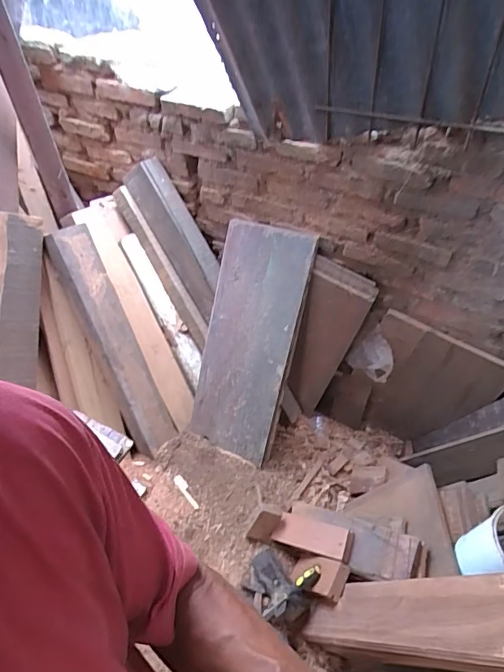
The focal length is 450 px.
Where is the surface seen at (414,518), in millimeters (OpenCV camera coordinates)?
(447, 500, 1241)

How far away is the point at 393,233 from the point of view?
118.3cm

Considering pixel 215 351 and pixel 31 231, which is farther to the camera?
pixel 215 351

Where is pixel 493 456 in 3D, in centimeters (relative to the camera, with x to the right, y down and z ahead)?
(68.5, 34.3, 128.7)

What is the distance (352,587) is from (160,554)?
890mm

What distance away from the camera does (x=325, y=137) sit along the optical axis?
1041mm

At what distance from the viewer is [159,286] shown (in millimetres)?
1492

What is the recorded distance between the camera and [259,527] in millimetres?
1327

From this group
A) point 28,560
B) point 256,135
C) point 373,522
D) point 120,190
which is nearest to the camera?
point 28,560

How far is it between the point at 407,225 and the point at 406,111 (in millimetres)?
327

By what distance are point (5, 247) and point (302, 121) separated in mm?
789

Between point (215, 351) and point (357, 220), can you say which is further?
point (215, 351)

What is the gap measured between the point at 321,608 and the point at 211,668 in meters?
0.886

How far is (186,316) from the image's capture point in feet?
5.017

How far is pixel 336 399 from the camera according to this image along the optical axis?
1.650 m

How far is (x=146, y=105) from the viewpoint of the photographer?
1213 millimetres

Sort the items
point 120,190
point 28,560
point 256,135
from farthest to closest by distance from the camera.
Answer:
point 120,190
point 256,135
point 28,560

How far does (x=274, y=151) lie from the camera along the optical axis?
1145 millimetres

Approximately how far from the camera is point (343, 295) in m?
1.307

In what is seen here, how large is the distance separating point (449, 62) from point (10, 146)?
1066mm

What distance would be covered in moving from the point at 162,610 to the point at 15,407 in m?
0.222

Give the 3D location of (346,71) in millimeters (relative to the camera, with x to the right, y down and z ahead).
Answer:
(181, -507, 867)

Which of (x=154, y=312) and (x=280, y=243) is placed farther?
(x=154, y=312)
